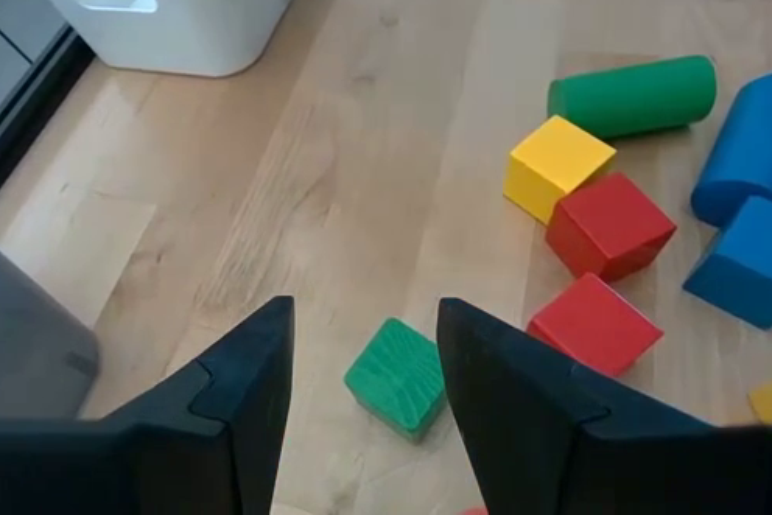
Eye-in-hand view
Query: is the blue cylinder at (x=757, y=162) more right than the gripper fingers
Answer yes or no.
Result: Yes
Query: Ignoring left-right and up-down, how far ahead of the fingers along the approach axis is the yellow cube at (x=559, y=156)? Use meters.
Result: 0.106 meters
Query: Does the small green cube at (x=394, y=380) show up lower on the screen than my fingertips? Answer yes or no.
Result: Yes
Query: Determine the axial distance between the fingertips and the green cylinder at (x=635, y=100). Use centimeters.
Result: 12.7 centimeters
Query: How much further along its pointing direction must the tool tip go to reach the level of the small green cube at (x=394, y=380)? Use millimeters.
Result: 48 millimeters
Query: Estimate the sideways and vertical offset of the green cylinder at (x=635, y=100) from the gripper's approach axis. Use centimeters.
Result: Right by 12.5 centimeters; up by 3.8 centimeters
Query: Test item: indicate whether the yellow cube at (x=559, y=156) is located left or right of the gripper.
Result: Right
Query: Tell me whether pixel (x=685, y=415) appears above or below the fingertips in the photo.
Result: Below
